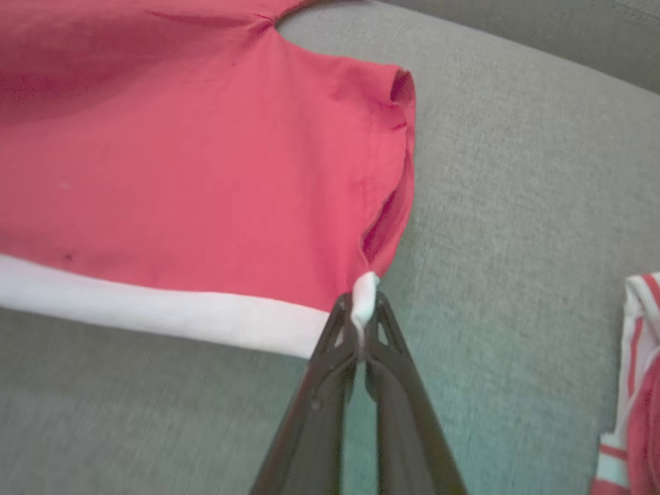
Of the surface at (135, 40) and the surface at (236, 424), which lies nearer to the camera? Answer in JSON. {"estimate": "surface at (236, 424)"}
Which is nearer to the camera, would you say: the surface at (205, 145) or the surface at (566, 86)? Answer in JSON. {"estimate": "surface at (205, 145)"}
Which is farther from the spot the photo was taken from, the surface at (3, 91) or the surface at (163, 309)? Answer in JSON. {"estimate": "surface at (3, 91)"}
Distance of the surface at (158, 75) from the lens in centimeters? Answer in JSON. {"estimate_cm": 19.2}
